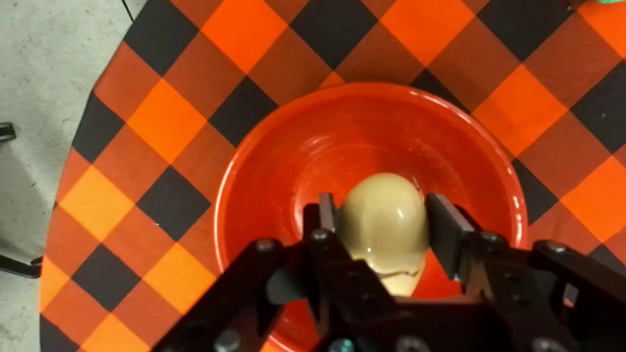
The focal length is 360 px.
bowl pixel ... column 264, row 166
